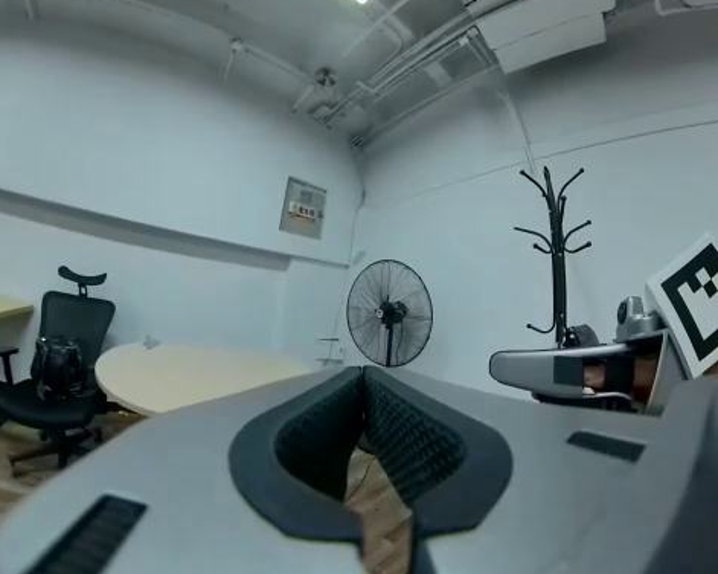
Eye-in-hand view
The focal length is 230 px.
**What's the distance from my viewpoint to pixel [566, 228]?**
Roughly 1240 millimeters.

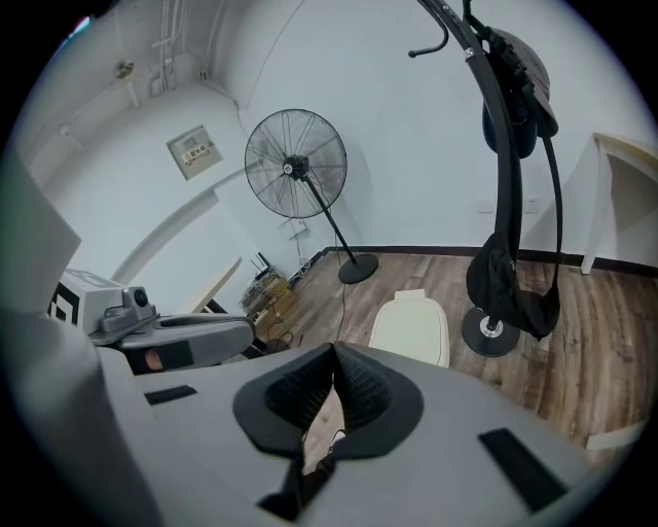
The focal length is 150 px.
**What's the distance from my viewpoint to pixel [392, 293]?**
Roughly 1118 millimeters.

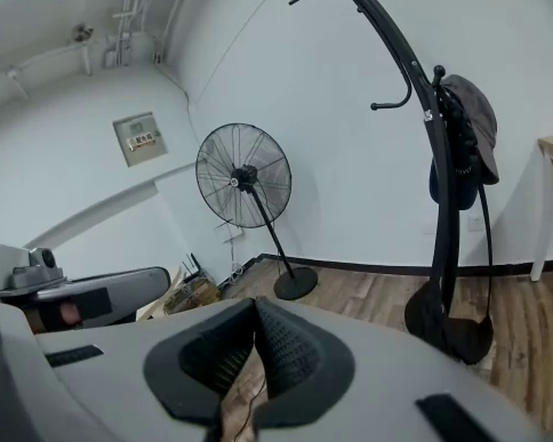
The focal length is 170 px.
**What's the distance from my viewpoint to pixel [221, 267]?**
Roughly 2087 millimeters.

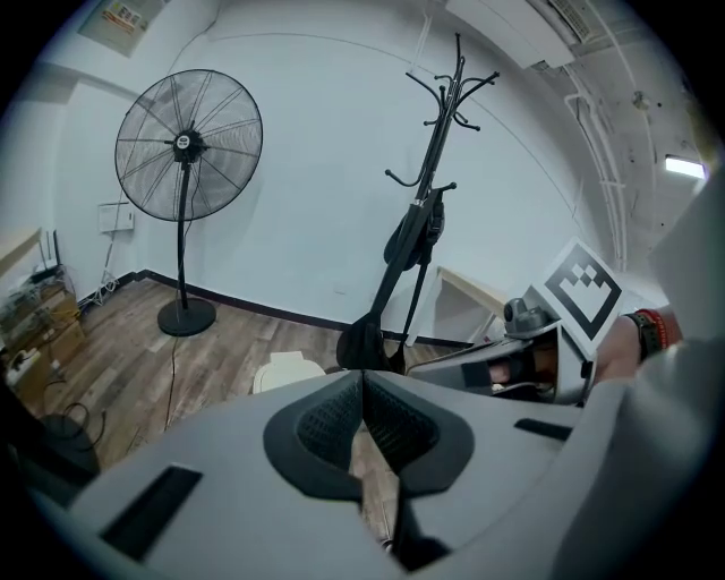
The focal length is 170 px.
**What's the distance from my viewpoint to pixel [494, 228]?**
Roughly 1377 millimeters.

